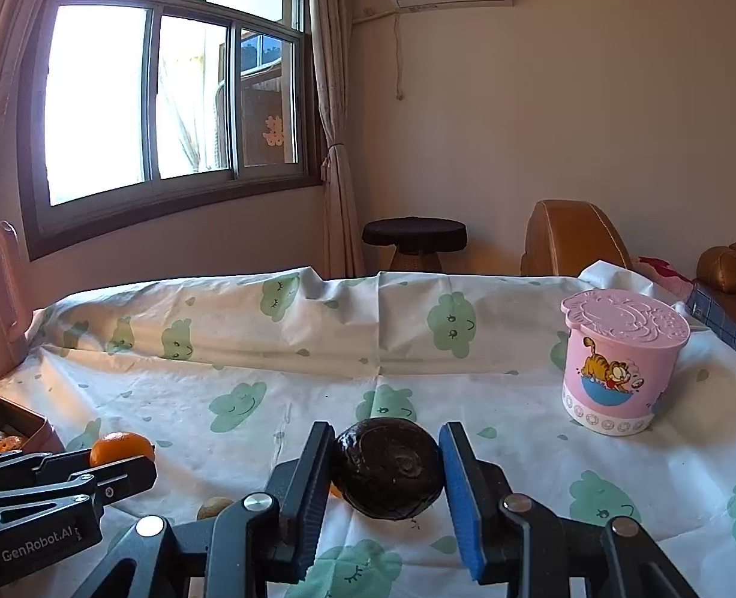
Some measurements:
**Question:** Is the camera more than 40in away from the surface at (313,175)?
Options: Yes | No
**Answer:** Yes

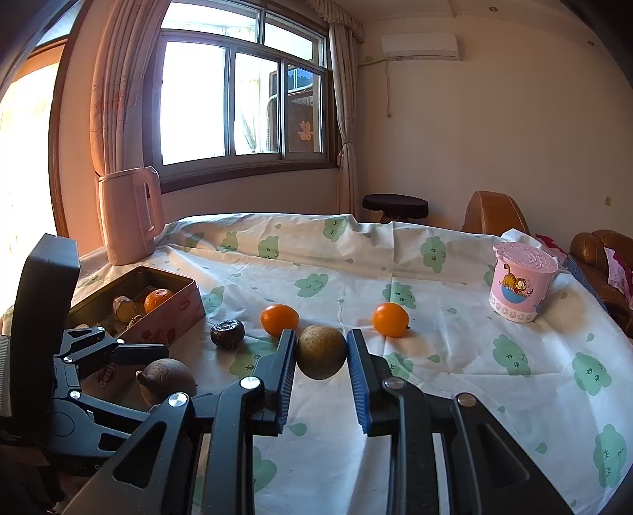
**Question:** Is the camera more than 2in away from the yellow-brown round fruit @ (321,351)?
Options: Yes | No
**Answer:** Yes

